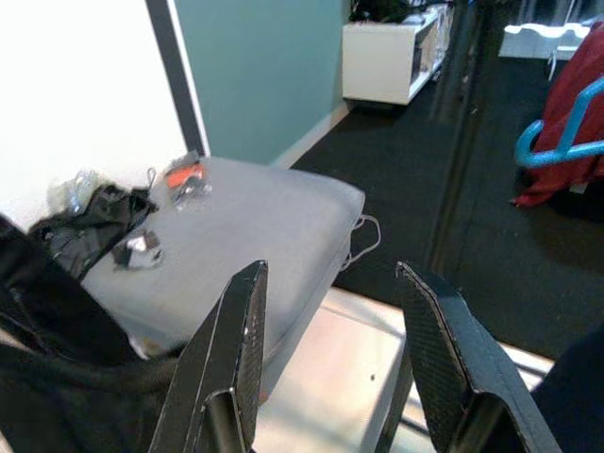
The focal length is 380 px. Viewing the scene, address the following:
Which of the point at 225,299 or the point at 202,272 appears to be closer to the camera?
the point at 225,299

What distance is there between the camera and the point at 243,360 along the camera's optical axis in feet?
0.248

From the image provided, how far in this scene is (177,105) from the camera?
104.5cm

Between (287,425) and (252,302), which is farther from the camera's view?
(287,425)

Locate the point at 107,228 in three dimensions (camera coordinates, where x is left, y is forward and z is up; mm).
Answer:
(396, 770, -19)

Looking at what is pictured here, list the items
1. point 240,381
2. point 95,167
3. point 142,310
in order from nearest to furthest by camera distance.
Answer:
point 240,381 → point 142,310 → point 95,167

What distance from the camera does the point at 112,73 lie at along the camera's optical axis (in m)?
0.861

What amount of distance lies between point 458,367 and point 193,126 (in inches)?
44.85

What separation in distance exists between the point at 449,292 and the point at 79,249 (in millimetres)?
794

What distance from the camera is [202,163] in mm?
1030

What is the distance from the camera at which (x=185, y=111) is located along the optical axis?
1073 mm

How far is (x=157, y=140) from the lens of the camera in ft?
3.309

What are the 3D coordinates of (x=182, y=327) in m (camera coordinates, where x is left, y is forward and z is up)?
(0.205, 0.650, -0.183)

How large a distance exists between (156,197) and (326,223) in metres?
0.415

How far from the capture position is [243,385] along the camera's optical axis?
7.3 cm

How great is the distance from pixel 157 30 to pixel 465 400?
1.070 m

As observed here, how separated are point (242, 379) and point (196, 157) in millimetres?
1065

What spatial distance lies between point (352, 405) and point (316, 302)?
0.304 m

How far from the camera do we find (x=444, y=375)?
75mm

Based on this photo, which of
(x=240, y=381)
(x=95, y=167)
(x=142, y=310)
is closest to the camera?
(x=240, y=381)

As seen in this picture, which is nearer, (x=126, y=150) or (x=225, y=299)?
(x=225, y=299)

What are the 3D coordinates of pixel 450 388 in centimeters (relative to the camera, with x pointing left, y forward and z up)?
(-2.8, 7.2, -3.2)

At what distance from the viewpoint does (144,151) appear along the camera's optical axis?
3.231 feet
